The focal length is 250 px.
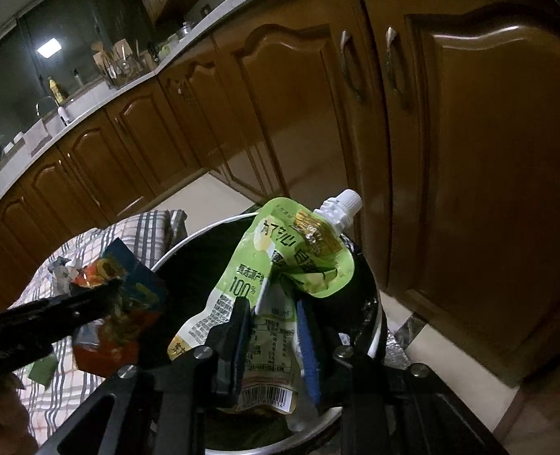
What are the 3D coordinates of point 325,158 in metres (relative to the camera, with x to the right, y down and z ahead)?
(0.097, -0.148, 0.518)

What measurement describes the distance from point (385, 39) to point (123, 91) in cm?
143.3

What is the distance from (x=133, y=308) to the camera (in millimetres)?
140

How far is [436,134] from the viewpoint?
0.906 ft

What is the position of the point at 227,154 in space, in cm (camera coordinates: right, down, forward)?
(-22.1, -31.2, 102.6)

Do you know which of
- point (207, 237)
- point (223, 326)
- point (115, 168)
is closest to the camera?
point (223, 326)

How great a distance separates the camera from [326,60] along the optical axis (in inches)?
13.26

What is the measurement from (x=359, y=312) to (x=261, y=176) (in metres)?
0.78

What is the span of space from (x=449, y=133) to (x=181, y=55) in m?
0.91

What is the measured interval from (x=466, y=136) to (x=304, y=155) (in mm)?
388

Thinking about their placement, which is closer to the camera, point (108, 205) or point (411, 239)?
point (411, 239)

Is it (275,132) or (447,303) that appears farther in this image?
(275,132)

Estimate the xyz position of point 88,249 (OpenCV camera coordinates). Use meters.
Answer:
(-0.341, 0.034, 0.356)

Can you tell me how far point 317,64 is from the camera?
35.5cm

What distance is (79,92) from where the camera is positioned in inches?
48.56

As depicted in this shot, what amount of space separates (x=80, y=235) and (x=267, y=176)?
632 mm

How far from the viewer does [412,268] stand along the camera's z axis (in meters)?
0.49

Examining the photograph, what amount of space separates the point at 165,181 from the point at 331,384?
1642 mm

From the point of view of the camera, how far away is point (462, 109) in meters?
0.22

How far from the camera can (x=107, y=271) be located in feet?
0.43

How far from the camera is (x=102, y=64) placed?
1.17m

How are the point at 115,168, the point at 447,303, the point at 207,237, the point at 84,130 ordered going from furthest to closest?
1. the point at 115,168
2. the point at 84,130
3. the point at 447,303
4. the point at 207,237
